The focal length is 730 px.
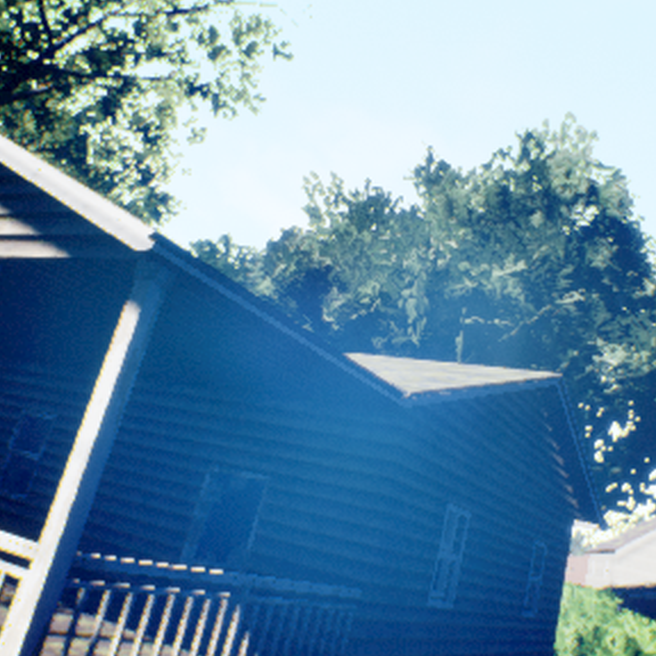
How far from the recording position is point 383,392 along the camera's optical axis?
343 inches

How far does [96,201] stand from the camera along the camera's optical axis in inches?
240

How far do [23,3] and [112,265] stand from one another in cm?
2314

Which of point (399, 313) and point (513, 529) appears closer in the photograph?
point (513, 529)

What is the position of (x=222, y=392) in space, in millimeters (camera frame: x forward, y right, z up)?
(12228, -1666, -1065)

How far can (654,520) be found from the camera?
2655 inches

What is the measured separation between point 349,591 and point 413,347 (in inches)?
1055

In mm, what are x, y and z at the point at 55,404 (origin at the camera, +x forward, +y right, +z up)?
(14246, -4993, -1424)

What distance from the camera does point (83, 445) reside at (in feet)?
19.8

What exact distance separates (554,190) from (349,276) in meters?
14.4

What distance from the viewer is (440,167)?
153ft

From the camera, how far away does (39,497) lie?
13534 millimetres

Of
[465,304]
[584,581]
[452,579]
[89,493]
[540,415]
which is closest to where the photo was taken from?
[89,493]

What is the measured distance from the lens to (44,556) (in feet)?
19.1

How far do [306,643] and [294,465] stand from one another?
243cm

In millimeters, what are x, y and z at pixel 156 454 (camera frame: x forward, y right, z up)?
(12483, -2773, -2097)

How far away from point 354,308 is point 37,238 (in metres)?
29.4

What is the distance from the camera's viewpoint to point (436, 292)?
1461 inches

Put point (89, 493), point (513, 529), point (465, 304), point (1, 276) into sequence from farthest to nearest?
point (465, 304)
point (513, 529)
point (1, 276)
point (89, 493)

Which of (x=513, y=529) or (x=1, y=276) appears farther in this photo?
(x=513, y=529)

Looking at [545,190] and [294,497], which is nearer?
[294,497]

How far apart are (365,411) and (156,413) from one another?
409cm

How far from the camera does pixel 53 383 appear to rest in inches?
571
